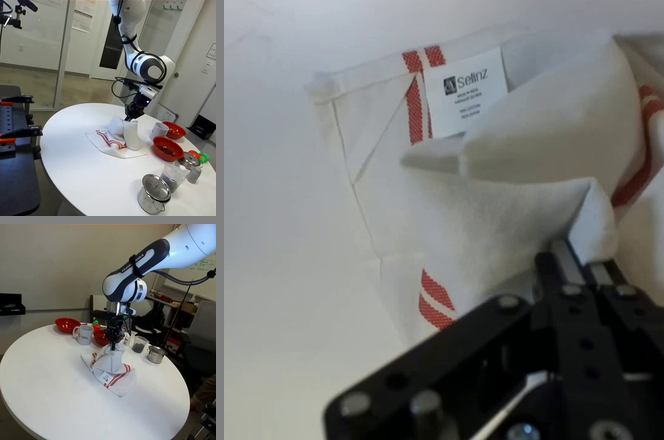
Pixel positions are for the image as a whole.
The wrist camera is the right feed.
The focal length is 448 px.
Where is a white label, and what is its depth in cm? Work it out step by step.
Position in the image: (465, 92)
Opposite edges: (428, 106), (507, 80)
Size in the image = √((507 − 428)² + (106 − 80)²) = 83 px
Physical size ≈ 5.1 cm
Depth = focal length × physical size / size in the image = 448 × 5.1 / 83 = 27.5 cm
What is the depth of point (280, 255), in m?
0.345
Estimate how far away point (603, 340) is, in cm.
10.0
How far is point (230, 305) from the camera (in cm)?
37.7
